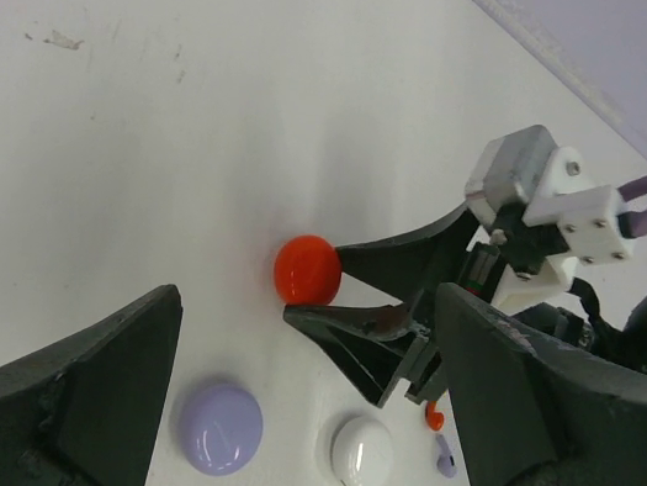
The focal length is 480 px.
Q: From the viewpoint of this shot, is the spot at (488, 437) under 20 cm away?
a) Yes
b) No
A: a)
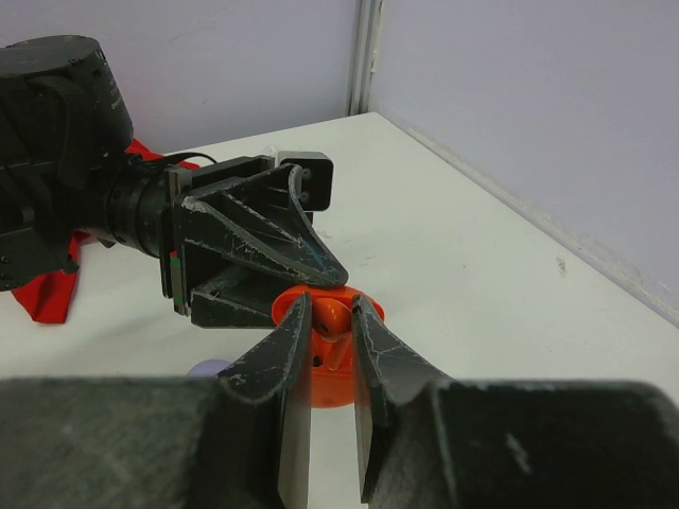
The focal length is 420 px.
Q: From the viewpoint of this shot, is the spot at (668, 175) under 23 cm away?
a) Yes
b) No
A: b)
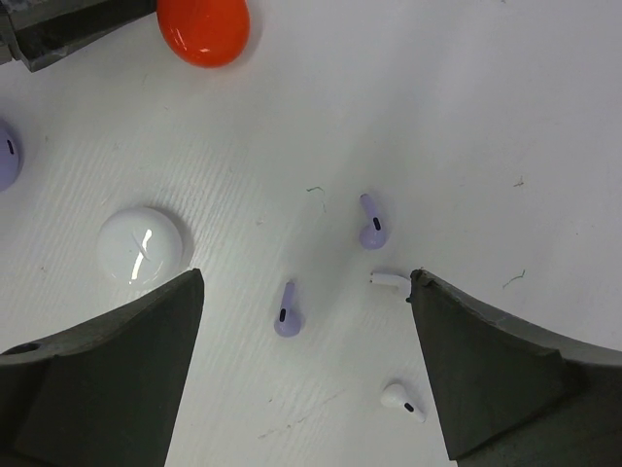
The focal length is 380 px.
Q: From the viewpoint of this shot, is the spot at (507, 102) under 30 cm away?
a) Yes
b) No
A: a)
